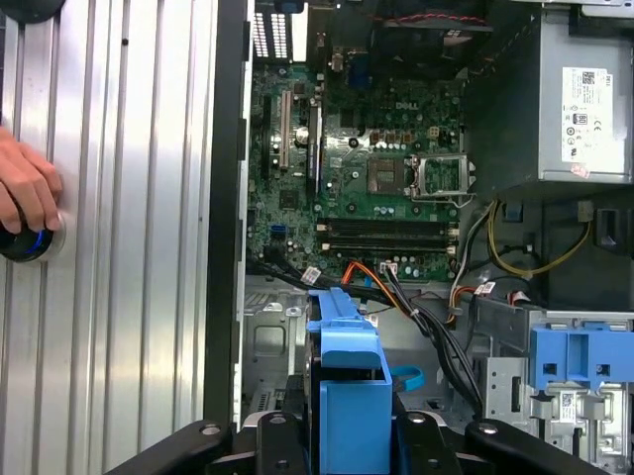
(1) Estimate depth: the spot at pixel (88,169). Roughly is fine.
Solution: Roughly 46cm
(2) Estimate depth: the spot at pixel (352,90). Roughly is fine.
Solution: Roughly 45cm
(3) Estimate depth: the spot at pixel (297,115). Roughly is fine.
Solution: Roughly 45cm
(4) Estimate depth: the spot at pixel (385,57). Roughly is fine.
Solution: Roughly 37cm
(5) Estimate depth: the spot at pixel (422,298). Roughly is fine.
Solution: Roughly 46cm
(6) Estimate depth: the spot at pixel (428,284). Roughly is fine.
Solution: Roughly 46cm
